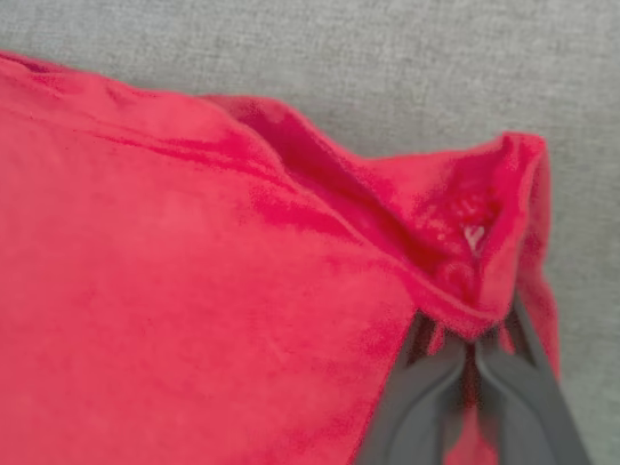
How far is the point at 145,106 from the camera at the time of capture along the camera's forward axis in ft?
0.587

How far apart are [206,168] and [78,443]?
82 millimetres

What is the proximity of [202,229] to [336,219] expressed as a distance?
39 mm

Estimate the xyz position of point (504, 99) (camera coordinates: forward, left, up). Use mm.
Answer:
(151, -54, 38)

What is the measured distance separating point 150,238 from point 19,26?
0.295 feet

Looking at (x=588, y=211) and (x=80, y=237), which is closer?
(x=588, y=211)

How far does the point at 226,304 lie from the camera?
0.536 ft

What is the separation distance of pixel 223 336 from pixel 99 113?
0.077 m

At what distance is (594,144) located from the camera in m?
0.140

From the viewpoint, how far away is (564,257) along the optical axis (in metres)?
0.137

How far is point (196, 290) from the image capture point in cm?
16.7

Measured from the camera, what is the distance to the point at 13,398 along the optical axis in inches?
6.96

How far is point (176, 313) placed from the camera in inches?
6.57

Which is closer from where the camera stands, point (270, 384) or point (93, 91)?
point (270, 384)

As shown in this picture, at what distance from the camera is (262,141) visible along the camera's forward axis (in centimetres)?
16.3

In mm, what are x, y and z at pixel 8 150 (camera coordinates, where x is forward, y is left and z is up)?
(195, 88, 25)

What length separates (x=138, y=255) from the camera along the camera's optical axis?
174 millimetres

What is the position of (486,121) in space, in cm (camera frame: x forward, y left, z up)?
(15.1, -4.8, 3.2)

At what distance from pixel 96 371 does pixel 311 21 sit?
11.7 centimetres

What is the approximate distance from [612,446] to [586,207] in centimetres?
6.3

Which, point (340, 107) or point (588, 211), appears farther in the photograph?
point (340, 107)
